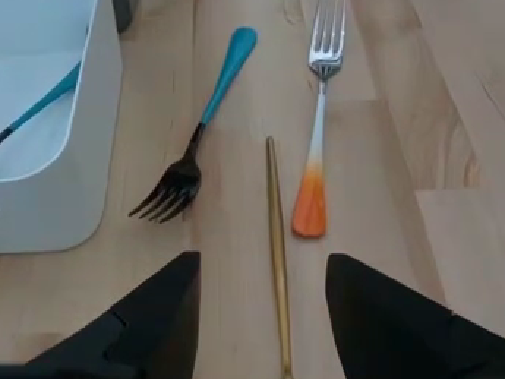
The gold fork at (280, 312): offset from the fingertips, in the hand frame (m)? That's 0.017 meters right, 0.088 meters down and 0.121 meters forward.
